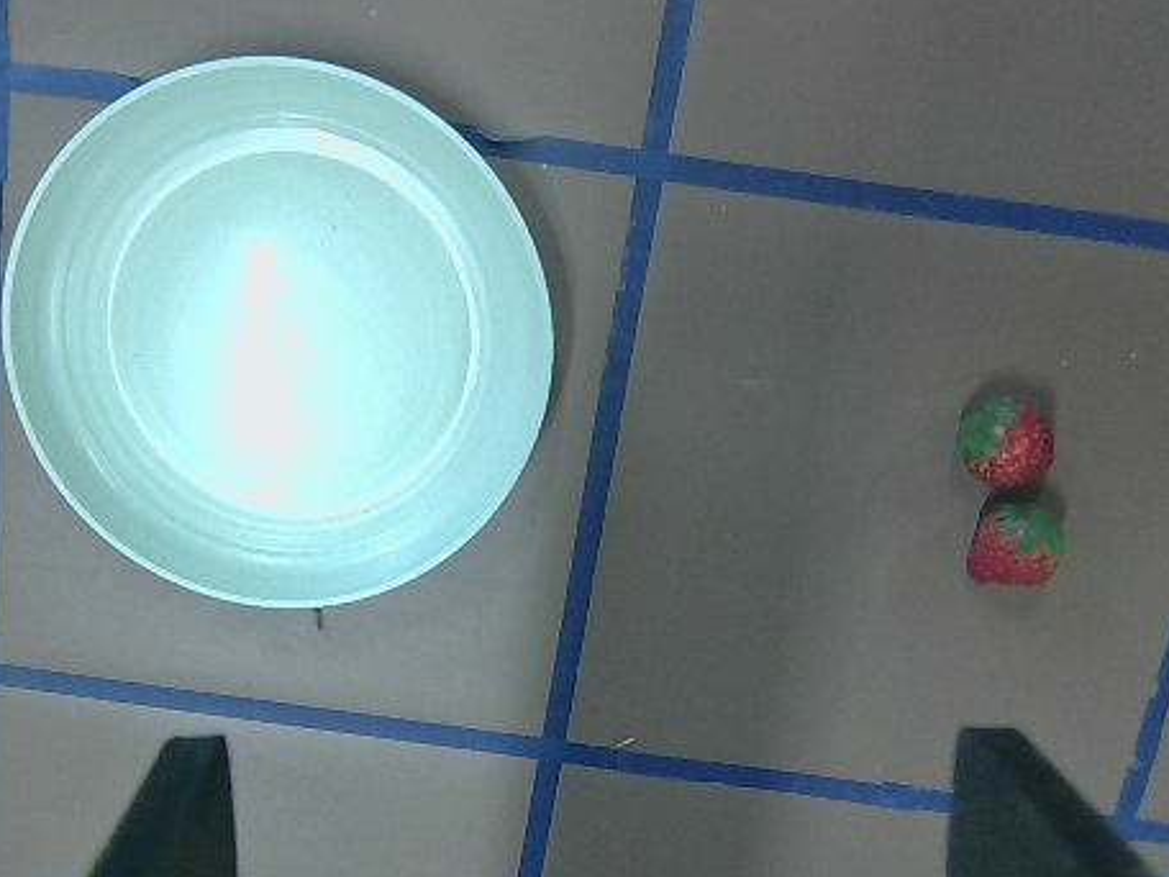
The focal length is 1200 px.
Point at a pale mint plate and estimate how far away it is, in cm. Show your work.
Location: (280, 306)
Opposite edges: (78, 133), (475, 531)
Size in pixels = sqrt((475 - 78)^2 + (531 - 133)^2) = 562 px
Physical size: about 19.5 cm
Distance = focal length * physical size / size in pixels = 1200 * 19.5 / 562 = 41.6 cm
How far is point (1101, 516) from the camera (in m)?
0.46
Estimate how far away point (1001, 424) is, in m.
0.43
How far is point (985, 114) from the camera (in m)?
0.42
